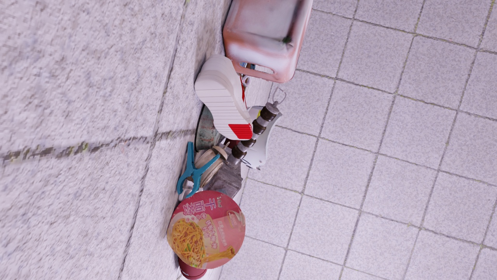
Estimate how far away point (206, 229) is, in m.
0.821
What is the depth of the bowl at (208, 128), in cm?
88.4
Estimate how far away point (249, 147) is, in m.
0.888
